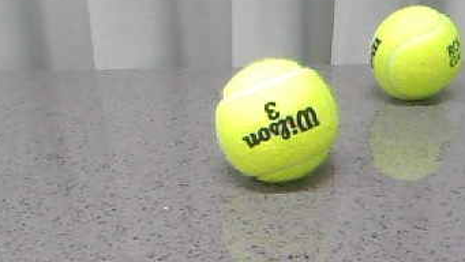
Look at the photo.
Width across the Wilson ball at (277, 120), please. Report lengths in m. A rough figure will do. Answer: I'd say 0.07 m.
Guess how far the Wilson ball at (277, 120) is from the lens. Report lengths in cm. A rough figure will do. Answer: It's about 36 cm away.
